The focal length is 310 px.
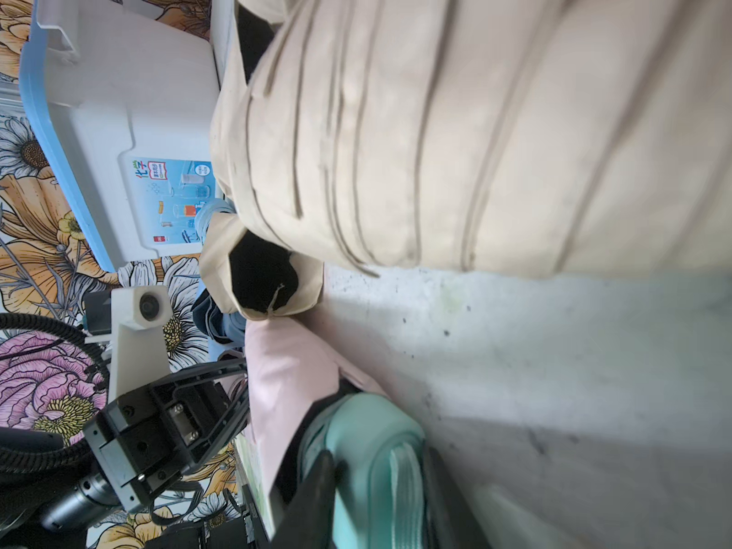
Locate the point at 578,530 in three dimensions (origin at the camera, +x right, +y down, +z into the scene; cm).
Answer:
(4.5, 5.1, 6.2)

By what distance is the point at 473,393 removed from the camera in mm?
85

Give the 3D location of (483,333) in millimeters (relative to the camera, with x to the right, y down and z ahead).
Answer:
(32, 15, 81)

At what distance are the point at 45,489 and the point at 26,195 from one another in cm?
67.4

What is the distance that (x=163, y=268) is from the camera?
2.404ft

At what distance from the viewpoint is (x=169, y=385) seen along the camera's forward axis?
23.2cm

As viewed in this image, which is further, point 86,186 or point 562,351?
point 86,186

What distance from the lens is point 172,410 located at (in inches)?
8.84

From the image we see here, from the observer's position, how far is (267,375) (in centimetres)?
13.6

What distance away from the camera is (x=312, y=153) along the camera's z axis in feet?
0.211

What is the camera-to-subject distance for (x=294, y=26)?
0.068 metres

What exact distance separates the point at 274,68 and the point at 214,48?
51.1cm

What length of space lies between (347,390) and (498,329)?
0.058m

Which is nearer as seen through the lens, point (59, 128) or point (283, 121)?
point (283, 121)

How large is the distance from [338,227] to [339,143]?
0.016 metres

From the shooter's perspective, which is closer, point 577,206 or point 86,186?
point 577,206

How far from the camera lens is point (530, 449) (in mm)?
71
